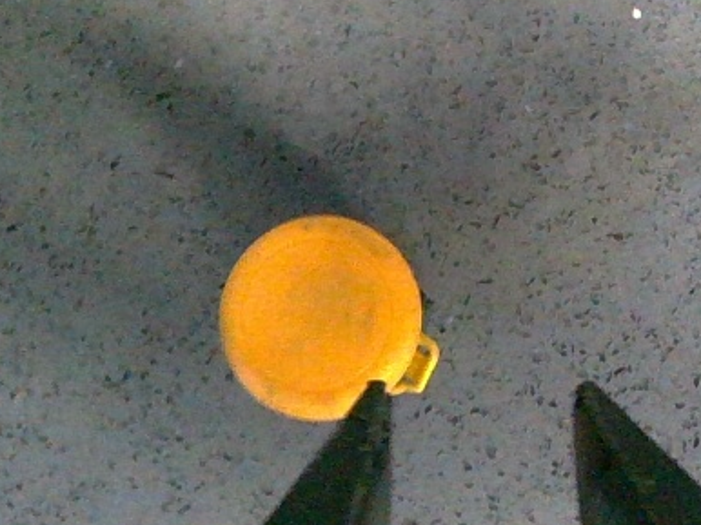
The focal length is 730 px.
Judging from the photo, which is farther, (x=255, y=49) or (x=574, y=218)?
(x=255, y=49)

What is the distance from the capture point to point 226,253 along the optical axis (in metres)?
0.212

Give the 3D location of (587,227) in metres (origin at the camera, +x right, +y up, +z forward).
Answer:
(0.067, 0.010, 0.199)

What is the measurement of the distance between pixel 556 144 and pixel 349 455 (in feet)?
0.482

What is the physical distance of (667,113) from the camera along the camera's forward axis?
202 mm

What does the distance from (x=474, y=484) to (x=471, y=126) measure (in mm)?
100

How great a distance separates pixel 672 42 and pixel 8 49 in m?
0.202

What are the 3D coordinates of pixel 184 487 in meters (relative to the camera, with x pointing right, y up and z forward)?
(-0.045, -0.061, 0.204)

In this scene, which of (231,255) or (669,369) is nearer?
(669,369)

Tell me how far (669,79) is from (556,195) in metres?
0.049

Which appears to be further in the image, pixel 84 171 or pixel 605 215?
pixel 84 171

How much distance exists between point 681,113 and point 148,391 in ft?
0.564

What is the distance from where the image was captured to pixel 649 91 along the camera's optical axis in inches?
8.00

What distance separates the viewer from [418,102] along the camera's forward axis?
0.212 meters

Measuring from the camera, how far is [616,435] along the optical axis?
8.4 cm

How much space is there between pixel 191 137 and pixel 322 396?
0.116m

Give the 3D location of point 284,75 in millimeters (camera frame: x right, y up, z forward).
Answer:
(-20, 56, 218)

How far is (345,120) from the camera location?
8.40 inches

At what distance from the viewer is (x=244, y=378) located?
13.4 cm

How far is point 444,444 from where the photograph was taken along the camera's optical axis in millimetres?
195

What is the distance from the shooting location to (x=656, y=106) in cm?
20.2
